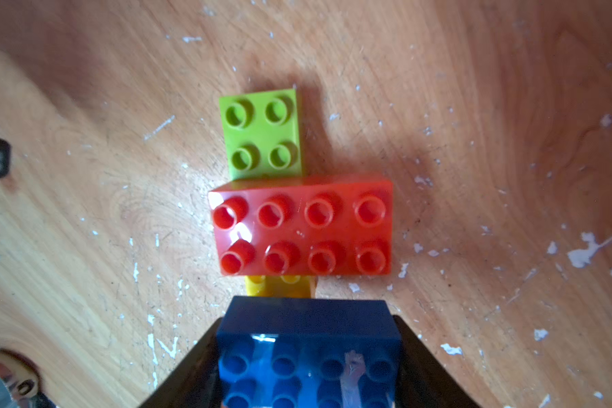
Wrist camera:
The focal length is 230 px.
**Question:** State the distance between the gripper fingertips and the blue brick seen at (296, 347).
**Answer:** 25 millimetres

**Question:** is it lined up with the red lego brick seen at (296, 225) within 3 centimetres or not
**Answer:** No

